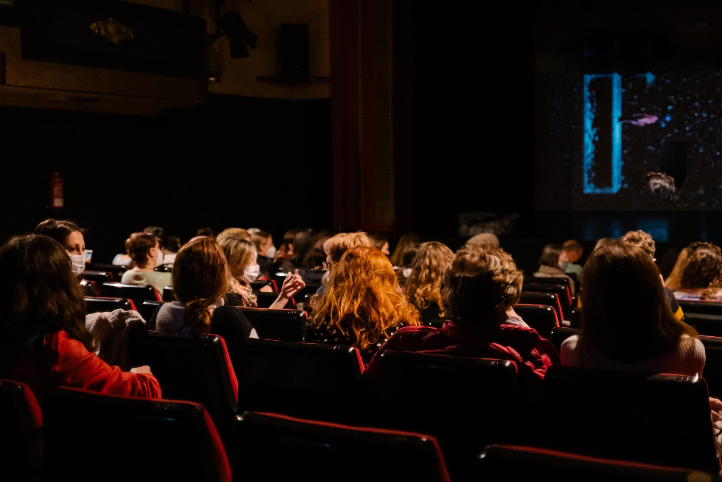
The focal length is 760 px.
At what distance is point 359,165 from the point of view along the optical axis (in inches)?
377

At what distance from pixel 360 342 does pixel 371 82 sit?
7256 millimetres

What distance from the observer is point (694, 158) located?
10.8m

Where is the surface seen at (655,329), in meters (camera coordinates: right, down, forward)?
(0.75, 0.23, 1.94)

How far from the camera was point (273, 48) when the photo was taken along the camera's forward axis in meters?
11.2

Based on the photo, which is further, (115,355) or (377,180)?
(377,180)

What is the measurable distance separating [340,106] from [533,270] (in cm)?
317

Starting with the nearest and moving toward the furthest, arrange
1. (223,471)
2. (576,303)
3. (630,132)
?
(223,471), (576,303), (630,132)

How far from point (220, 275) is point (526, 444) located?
133 centimetres

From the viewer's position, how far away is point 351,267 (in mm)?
2604

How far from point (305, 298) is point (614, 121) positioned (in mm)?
8349

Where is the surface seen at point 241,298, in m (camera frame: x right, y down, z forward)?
(-0.56, 0.27, 3.63)

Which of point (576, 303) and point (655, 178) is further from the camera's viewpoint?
point (655, 178)

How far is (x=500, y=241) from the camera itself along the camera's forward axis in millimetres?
9838

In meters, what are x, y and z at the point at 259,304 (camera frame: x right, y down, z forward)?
(-0.56, 0.35, 4.22)

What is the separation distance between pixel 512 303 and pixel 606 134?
32.1ft

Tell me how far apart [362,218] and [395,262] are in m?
3.92

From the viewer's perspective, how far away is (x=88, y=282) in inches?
174

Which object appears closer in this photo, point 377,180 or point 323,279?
point 323,279

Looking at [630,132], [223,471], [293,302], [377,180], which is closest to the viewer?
[223,471]

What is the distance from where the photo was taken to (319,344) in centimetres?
218

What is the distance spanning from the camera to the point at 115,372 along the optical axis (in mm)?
1946

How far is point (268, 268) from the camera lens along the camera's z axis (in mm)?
6228
